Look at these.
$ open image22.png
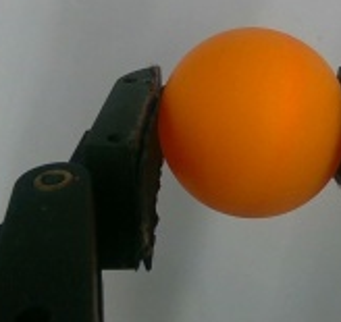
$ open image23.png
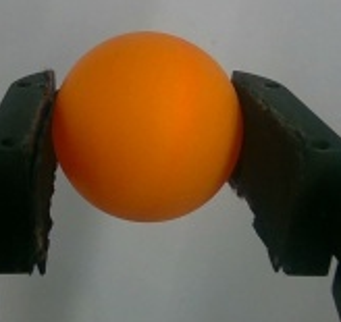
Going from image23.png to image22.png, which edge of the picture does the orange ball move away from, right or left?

left

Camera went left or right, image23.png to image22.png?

left

